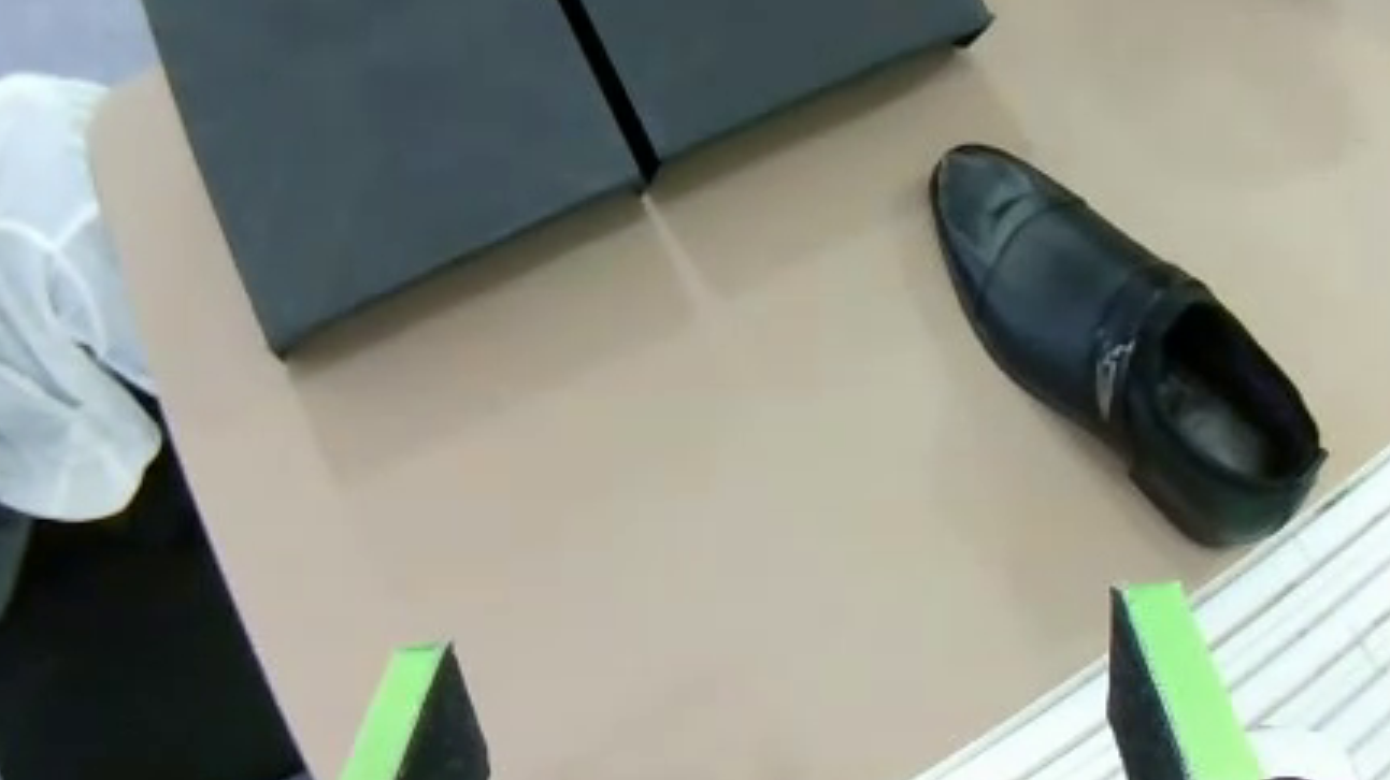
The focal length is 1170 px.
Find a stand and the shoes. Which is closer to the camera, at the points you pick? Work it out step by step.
Stand: pixel (559, 4), depth ≈ 63.5 cm
Shoes: pixel (1123, 336), depth ≈ 56.2 cm
Depths: 56.2 < 63.5
Answer: shoes
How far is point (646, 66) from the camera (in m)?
0.61
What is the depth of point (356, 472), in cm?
59.9
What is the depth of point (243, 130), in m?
0.57
